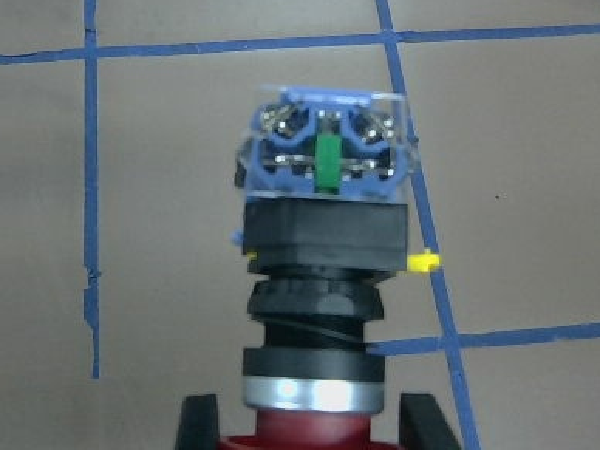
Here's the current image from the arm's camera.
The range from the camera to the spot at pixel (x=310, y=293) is 0.138 m.
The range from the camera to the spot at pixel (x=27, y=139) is 0.519 m.
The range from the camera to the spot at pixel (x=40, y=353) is 0.467 m.
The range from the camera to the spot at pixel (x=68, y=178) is 0.512 m.
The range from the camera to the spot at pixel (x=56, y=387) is 0.460 m.
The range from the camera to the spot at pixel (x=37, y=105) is 0.529 m.
